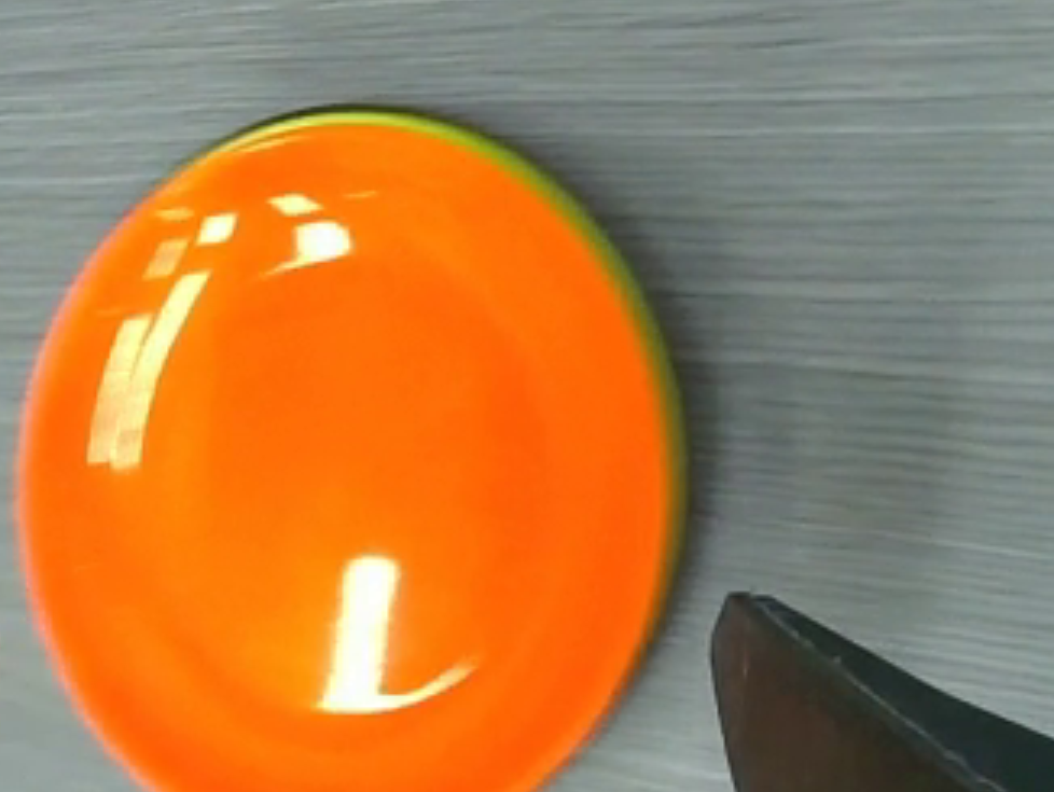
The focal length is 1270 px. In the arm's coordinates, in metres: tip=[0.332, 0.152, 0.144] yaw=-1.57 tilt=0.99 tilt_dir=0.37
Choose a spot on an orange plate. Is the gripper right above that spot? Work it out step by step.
Orange plate: pixel (350, 460)
Spot straight below the gripper: (606, 567)
Offset right in the picture ≈ -0.061 m
Offset up in the picture ≈ 0.020 m
Picture right, in the arm's axes = (cos(yaw), sin(yaw)) = (cos(-1.57), sin(-1.57)) = (0.001, -1.000)
Picture up, in the arm's axes = (-sin(yaw), cos(yaw)) = (1.000, 0.001)
Move = offset right · picture right + offset up · picture up = -0.061 · (0.001, -1.000) + 0.020 · (1.000, 0.001) = (0.020, 0.061) m
Target = tip + move = (0.332, 0.152) + (0.020, 0.061) = (0.352, 0.213) m
Length of the move = √(0.020² + 0.061²) = 0.064 m
Lined up (within 0.02 m)? 0.064 ≥ 0.02, so no
